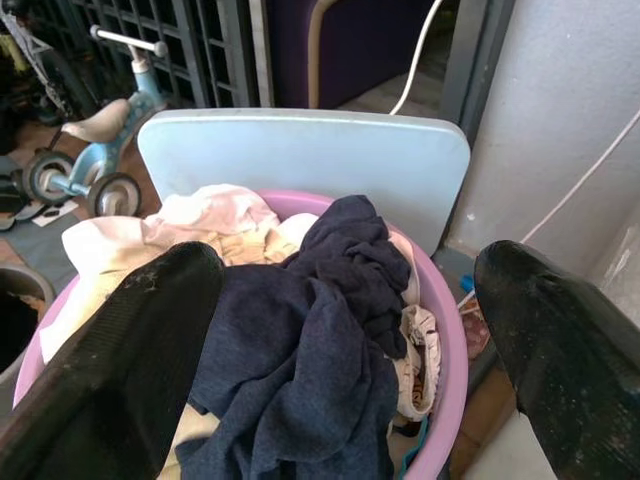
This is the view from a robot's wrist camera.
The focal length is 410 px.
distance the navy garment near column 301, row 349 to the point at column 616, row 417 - 0.179 m
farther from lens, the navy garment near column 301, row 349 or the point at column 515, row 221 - the point at column 515, row 221
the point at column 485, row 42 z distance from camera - 0.741 m
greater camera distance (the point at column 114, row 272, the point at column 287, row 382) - the point at column 114, row 272
